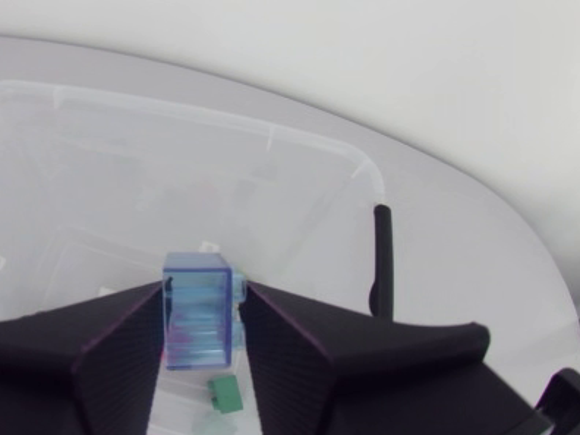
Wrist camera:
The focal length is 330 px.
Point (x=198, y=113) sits 19 cm from the camera.
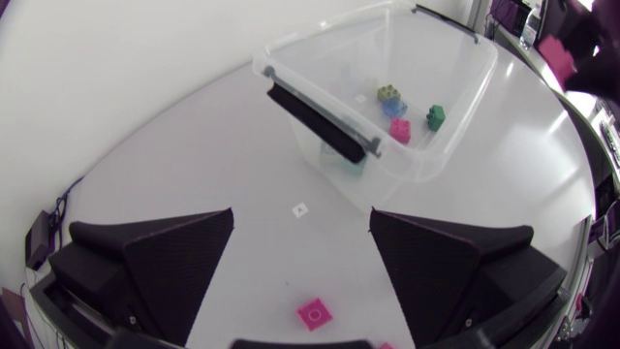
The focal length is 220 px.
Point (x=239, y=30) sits 43 cm from the camera.
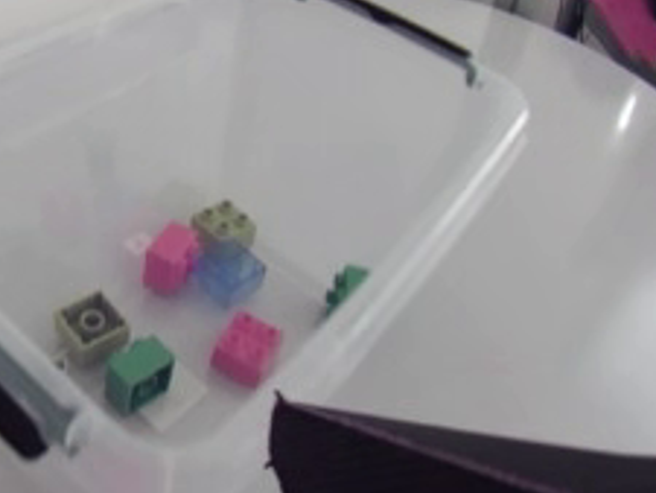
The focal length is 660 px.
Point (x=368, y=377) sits 41 cm from the camera.
